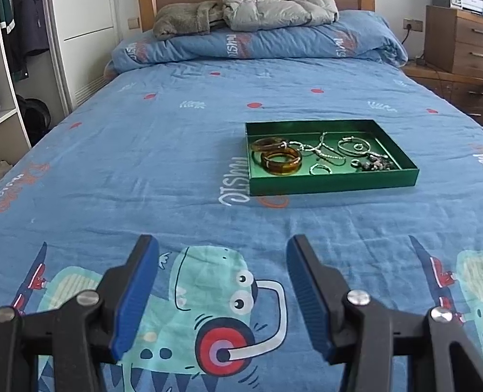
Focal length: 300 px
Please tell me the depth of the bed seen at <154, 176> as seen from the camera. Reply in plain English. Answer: The depth of the bed seen at <154, 176> is 53.3 cm.
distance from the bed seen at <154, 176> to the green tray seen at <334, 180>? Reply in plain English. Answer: The bed seen at <154, 176> and the green tray seen at <334, 180> are 31.8 cm apart.
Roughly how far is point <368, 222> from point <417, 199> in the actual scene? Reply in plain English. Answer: Point <417, 199> lies at a distance from point <368, 222> of about 11.6 cm.
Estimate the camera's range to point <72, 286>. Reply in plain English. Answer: The estimated depth of point <72, 286> from the camera is 34.0 cm.
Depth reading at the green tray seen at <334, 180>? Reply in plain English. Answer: The camera depth at the green tray seen at <334, 180> is 45.3 cm.
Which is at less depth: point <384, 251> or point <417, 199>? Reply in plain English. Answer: Depth-wise, of point <384, 251> and point <417, 199>, the nearer is point <384, 251>.
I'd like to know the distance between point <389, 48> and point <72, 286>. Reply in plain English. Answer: Taking depth into account, point <389, 48> and point <72, 286> are 164.9 cm apart.
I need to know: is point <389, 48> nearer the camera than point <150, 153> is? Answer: No
